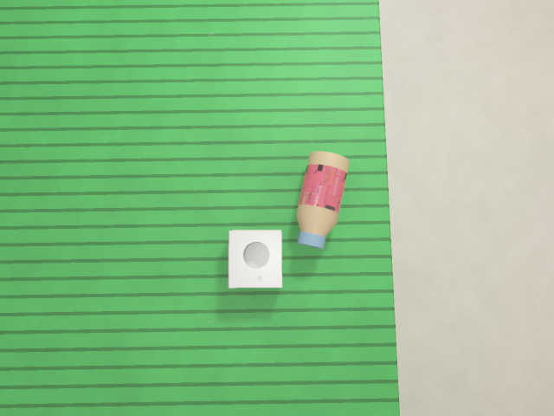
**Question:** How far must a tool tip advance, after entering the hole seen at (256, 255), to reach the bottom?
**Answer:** 0.9 inches

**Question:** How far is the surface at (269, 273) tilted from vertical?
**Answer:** 90°

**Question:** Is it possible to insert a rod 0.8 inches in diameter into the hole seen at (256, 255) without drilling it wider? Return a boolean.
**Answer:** True

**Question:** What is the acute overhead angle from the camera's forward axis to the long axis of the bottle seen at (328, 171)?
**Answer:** 13°

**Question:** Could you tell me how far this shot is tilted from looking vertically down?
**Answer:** 7°

